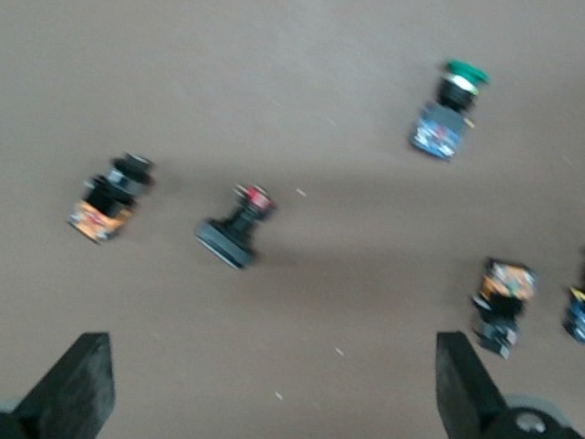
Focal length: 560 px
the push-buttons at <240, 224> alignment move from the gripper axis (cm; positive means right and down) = -4, 4
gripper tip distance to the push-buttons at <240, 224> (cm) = 31
